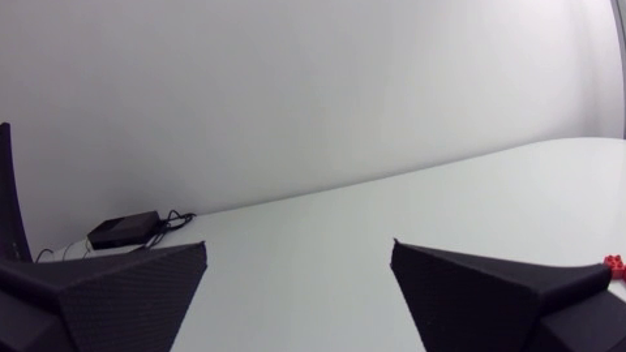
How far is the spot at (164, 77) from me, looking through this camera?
Roughly 0.716 m from the viewpoint.
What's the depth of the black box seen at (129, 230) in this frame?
Maybe 0.712 m.
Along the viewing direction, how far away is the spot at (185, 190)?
I'd say 0.836 m.
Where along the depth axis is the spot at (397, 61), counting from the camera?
About 0.721 m from the camera.
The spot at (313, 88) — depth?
0.742 m or so.
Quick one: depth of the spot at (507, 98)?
The camera is 0.752 m from the spot at (507, 98).
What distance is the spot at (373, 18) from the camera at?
0.680 m, roughly.
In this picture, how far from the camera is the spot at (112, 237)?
That's 0.715 m.
